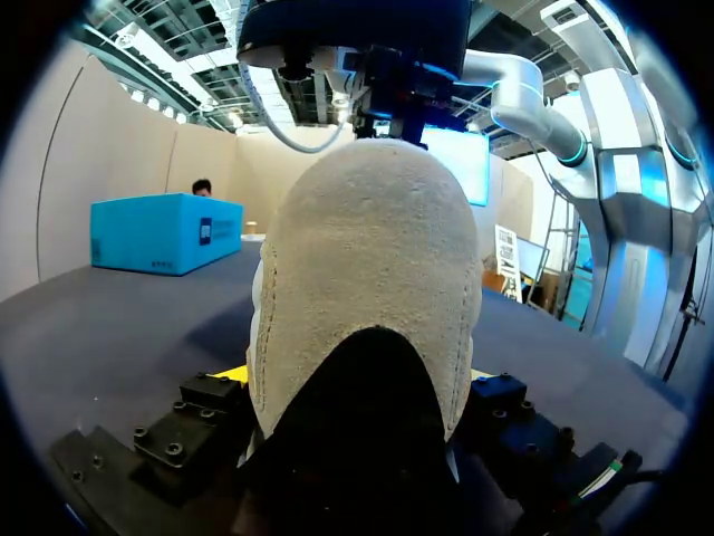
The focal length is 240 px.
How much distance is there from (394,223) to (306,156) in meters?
2.527

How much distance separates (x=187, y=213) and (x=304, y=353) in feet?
1.308

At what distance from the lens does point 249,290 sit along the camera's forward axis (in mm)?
314

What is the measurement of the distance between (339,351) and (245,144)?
2970 millimetres

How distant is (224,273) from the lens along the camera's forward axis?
0.388 m

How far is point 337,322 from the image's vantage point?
6.6 centimetres

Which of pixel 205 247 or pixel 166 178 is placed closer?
pixel 205 247

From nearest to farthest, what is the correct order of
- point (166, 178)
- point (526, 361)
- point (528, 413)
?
point (528, 413) → point (526, 361) → point (166, 178)

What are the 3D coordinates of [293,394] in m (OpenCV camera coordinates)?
(-0.019, 0.037, 0.064)

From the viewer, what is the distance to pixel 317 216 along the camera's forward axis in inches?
2.77

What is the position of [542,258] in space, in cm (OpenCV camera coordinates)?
(180.3, -14.4, 173.9)

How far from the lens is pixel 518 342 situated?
0.221 m

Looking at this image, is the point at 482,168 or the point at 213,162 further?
the point at 213,162

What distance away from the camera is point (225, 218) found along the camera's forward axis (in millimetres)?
517

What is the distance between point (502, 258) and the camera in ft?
6.844

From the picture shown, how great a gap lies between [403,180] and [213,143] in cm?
286.8

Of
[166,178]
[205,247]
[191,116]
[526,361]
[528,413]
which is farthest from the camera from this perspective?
[191,116]

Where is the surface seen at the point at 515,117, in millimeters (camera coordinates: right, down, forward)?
(326, -315, 315)

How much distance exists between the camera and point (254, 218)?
2385 mm

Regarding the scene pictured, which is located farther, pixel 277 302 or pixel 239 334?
pixel 239 334

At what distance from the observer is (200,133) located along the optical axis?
1793 mm

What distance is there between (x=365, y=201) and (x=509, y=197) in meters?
2.925

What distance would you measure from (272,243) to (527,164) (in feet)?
12.841
